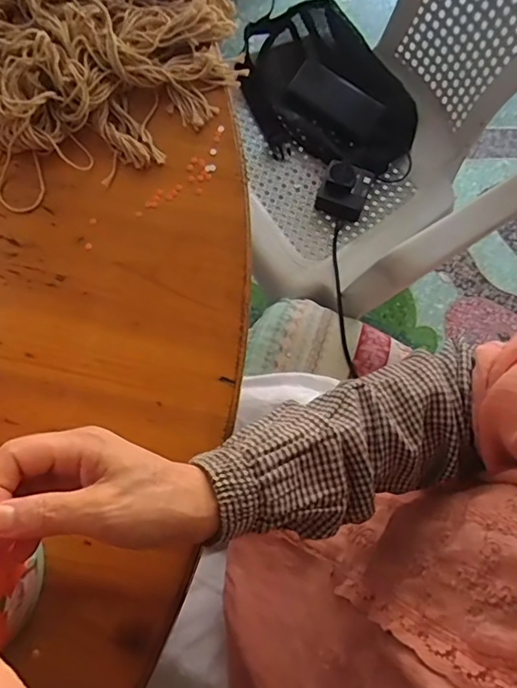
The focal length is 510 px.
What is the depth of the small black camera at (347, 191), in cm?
78.5
